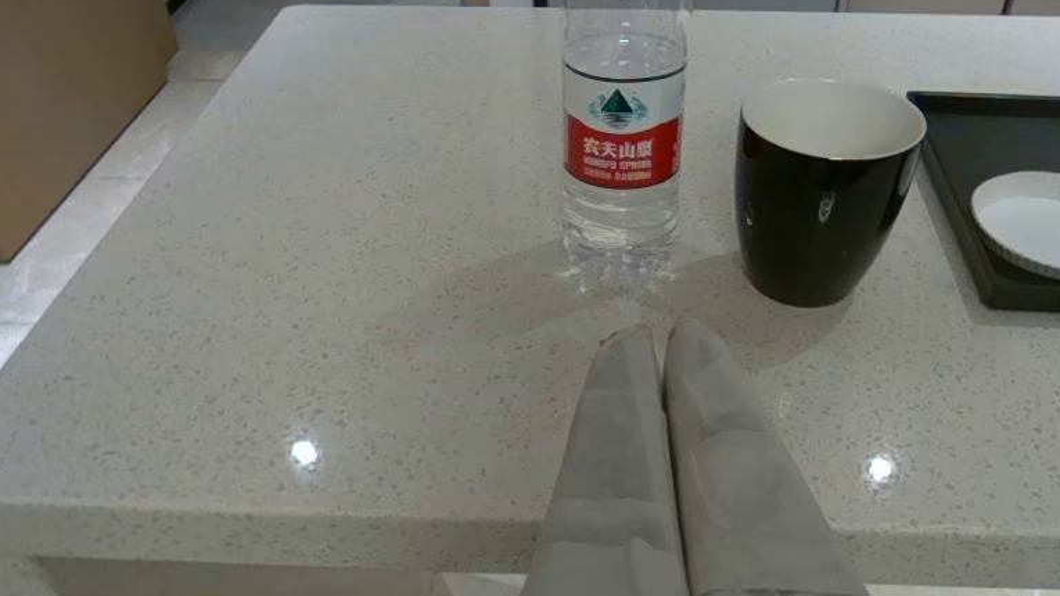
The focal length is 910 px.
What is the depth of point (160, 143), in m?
2.395
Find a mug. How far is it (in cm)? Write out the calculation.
Pixel: (830, 129)
Edges: (815, 306), (836, 81)
Apparent size = √((836 − 815)² + (306 − 81)²) = 226 px
Actual size ≈ 12.2 cm
Distance from the camera = focal length × actual size / apparent size = 910 × 12.2 / 226 = 49.1 cm
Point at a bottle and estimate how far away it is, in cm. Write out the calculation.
Pixel: (626, 2)
Edges: (564, 81), (683, 86)
Apparent size = √((683 − 564)² + (86 − 81)²) = 119 px
Actual size ≈ 5.8 cm
Distance from the camera = focal length × actual size / apparent size = 910 × 5.8 / 119 = 44.4 cm
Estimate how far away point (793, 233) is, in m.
0.455
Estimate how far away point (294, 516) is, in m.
0.385
